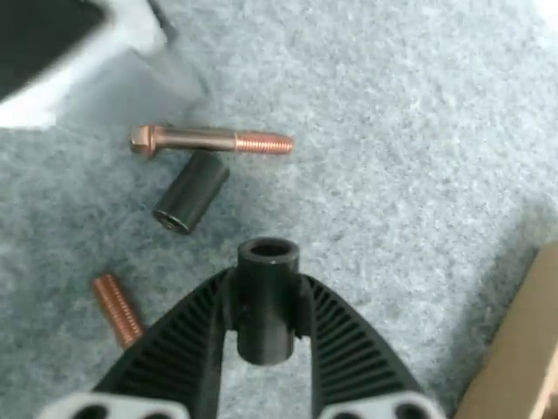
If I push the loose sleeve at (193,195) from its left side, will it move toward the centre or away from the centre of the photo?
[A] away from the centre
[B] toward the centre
[B] toward the centre
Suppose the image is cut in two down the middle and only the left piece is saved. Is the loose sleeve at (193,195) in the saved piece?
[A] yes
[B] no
[A] yes
